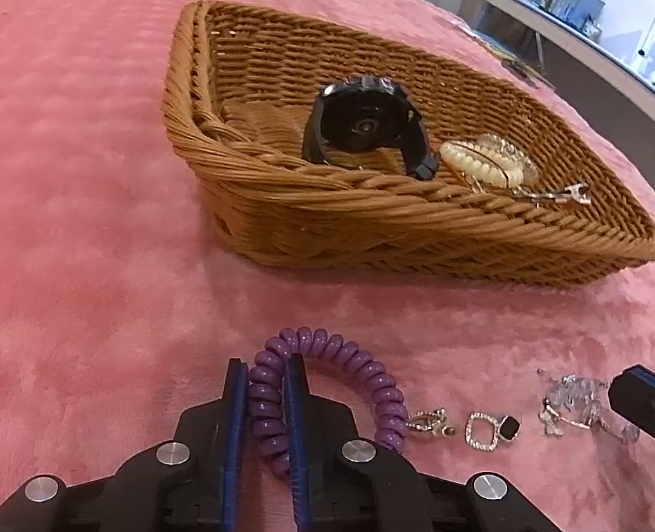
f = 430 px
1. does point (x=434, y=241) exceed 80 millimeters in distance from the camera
Yes
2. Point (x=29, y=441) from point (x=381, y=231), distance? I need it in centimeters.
Best guess: 12.9 centimeters.
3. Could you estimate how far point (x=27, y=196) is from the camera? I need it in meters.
It's 0.145 meters away.
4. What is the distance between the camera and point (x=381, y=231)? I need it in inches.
5.7 inches.
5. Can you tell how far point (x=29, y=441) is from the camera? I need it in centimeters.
It's about 8.9 centimeters away.
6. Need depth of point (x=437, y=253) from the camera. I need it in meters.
Point (x=437, y=253) sits about 0.177 meters away.
